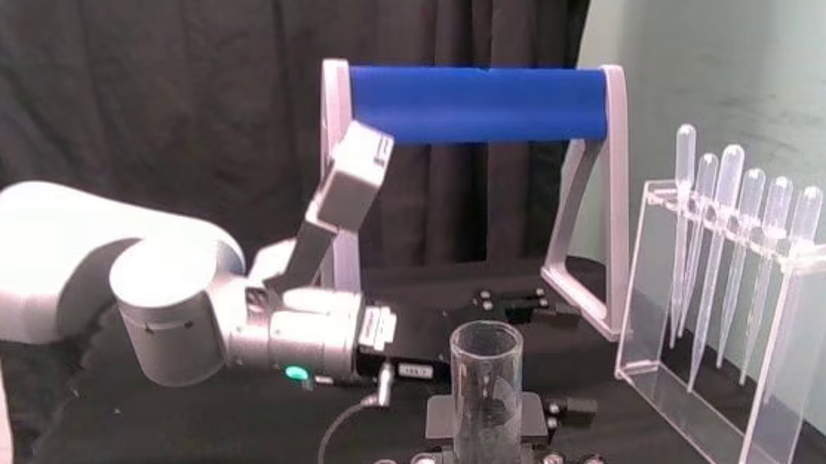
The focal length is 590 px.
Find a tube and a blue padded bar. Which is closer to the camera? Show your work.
Tube: pixel (484, 347), depth ≈ 15.0 cm
Blue padded bar: pixel (424, 105), depth ≈ 52.5 cm
Comparison: 15.0 < 52.5
Closer to the camera: tube
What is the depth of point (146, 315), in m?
0.33
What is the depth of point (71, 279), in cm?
35.5
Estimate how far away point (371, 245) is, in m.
1.21
